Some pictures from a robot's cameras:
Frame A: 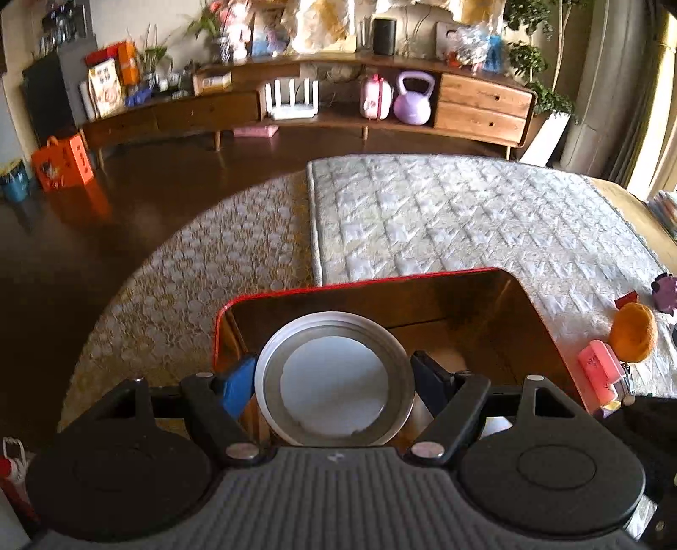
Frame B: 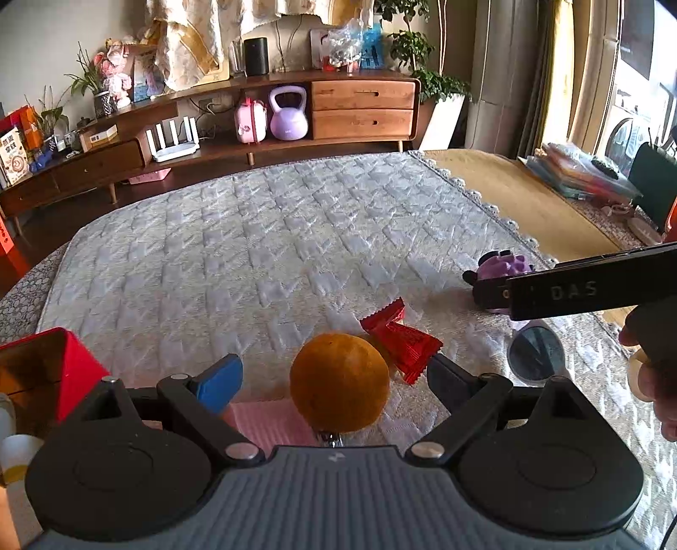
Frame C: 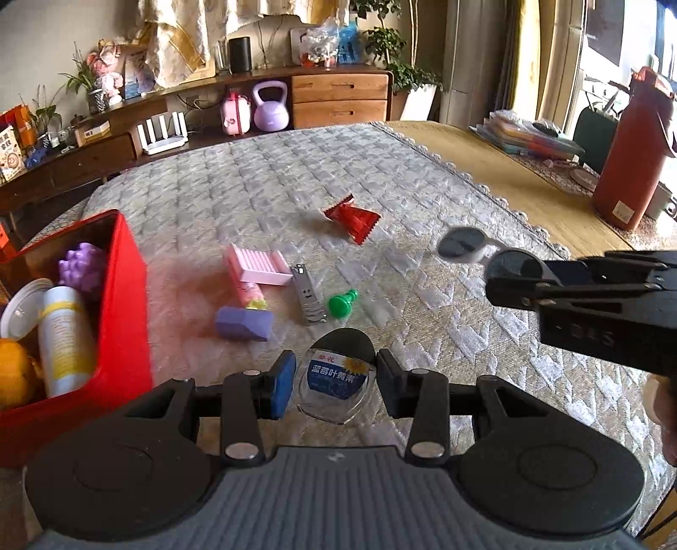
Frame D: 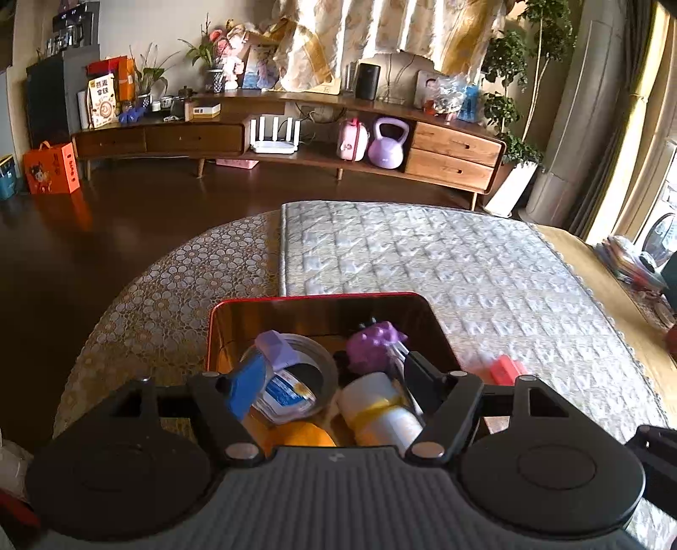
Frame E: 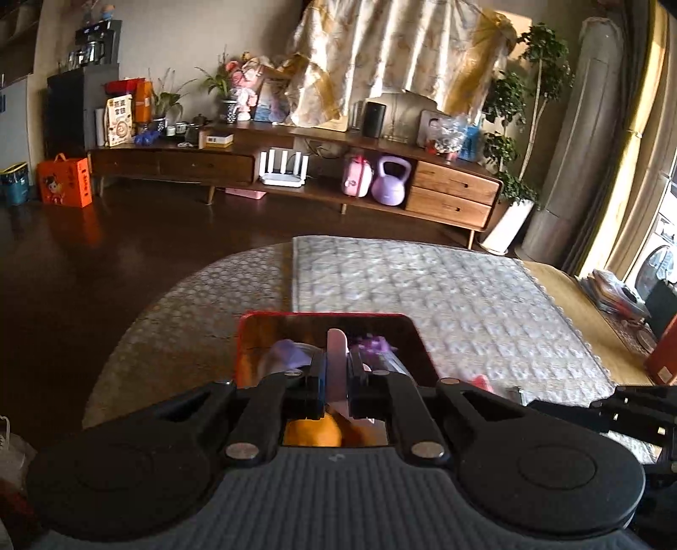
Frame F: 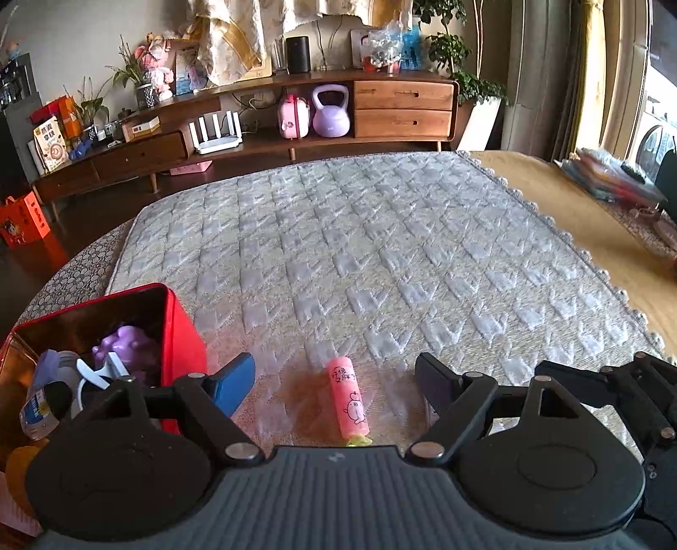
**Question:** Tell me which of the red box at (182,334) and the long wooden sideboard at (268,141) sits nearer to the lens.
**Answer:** the red box

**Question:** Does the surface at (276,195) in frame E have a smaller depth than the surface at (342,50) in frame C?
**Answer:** no

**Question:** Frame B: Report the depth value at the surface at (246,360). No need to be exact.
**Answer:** 205 mm

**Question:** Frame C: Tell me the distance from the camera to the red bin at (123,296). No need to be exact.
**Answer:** 176 mm

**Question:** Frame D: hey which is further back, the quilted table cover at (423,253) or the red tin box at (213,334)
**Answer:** the quilted table cover

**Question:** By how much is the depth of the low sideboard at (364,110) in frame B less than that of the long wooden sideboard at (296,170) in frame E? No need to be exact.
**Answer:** 399 mm

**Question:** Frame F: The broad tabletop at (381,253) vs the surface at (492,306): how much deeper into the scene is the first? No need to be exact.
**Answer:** 54 mm

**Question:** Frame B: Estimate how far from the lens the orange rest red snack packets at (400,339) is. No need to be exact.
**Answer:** 196 mm

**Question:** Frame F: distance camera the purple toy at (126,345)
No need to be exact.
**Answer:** 165 mm

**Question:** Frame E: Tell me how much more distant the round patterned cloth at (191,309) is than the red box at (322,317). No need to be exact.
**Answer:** 62 mm

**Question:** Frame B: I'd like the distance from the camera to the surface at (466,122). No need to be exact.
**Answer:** 1573 mm

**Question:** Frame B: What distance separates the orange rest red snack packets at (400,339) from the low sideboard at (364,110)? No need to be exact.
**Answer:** 1421 mm

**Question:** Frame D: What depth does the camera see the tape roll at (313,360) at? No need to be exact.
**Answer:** 243 mm

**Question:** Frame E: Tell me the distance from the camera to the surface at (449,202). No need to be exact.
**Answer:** 1642 mm

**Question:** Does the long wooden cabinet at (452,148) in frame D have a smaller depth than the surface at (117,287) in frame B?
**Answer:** no

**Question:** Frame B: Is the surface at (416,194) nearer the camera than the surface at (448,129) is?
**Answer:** yes

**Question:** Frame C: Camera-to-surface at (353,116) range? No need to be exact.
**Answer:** 1502 mm

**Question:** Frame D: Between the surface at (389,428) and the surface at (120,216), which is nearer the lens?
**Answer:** the surface at (389,428)

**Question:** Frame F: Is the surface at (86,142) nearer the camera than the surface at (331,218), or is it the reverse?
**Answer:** the surface at (331,218)

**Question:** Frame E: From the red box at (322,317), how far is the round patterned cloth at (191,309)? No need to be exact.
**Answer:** 185 mm

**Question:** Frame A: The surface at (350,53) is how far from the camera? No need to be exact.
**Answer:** 1301 mm

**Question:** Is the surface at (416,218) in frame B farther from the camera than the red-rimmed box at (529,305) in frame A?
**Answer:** yes

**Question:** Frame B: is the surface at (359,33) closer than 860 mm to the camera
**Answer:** no

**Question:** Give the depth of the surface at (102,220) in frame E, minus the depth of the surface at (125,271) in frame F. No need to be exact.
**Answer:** 1149 mm

